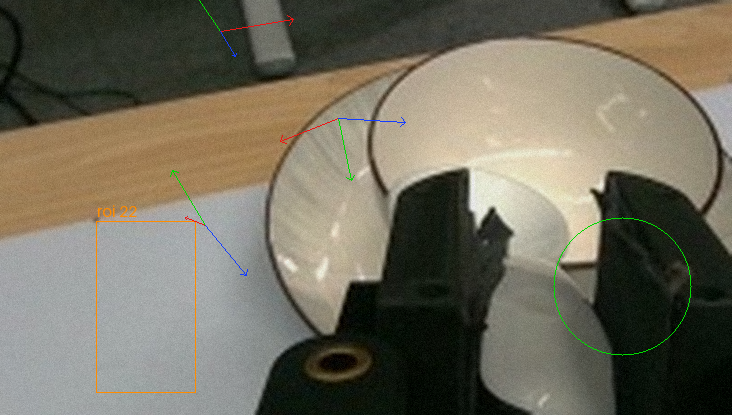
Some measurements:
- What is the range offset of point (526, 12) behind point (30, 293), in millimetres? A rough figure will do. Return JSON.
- {"value_mm": 1289}
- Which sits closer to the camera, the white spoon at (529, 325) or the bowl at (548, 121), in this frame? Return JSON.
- {"value": "white spoon"}
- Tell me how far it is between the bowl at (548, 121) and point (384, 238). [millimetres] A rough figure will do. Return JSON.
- {"value_mm": 77}
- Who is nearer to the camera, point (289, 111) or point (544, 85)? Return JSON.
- {"value": "point (544, 85)"}
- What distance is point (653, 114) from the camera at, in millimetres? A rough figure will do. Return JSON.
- {"value_mm": 275}
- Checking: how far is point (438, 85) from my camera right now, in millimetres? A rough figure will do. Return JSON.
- {"value_mm": 287}
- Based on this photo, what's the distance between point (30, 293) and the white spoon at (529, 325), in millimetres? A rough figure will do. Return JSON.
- {"value_mm": 264}
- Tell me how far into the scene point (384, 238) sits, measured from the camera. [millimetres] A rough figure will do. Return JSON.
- {"value_mm": 303}
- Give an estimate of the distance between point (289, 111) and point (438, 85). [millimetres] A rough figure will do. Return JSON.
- {"value_mm": 145}
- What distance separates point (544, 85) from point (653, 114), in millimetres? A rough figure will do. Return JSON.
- {"value_mm": 43}
